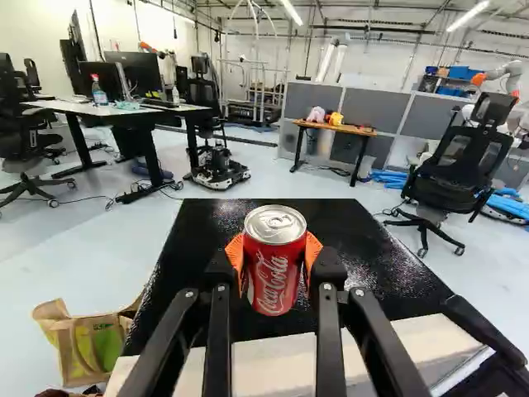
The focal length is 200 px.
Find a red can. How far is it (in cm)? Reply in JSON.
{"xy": [276, 277], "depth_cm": 17.3}
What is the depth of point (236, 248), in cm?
16.6
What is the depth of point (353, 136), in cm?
290.5
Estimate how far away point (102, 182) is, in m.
2.14
